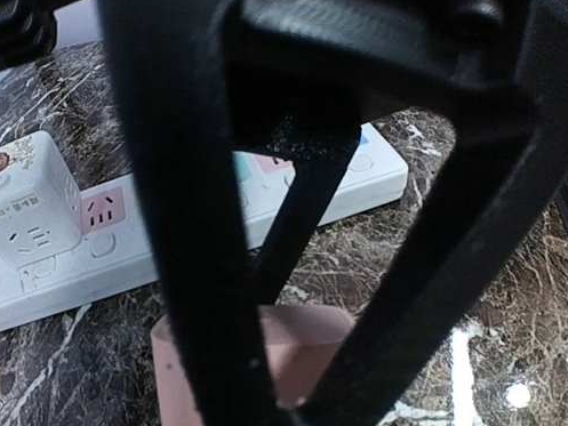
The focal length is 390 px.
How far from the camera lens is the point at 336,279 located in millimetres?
228

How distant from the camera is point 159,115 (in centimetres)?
3.2

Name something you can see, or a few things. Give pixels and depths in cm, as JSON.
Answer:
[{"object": "white cube adapter", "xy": [23, 200], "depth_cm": 17.5}, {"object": "strip", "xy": [125, 251], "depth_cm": 21.2}]

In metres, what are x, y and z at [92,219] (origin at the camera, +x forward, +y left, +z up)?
(0.232, 0.123, -0.003)

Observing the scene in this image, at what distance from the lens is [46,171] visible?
184mm

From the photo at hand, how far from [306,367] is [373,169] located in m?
0.193

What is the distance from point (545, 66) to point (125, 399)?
22.0 centimetres

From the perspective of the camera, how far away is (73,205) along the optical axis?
0.218 m

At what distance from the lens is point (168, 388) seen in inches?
2.73

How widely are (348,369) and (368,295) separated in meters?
0.178

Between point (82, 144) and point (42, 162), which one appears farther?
point (82, 144)

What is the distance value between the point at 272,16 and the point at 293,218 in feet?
0.275

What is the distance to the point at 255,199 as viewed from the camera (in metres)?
0.233

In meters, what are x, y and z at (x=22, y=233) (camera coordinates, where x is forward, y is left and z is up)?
(0.188, 0.148, -0.010)

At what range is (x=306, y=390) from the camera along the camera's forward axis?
0.068 m

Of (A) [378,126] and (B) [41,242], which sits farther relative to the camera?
(A) [378,126]

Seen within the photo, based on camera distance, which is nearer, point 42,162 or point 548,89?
point 548,89

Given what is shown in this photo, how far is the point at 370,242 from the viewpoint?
244 millimetres
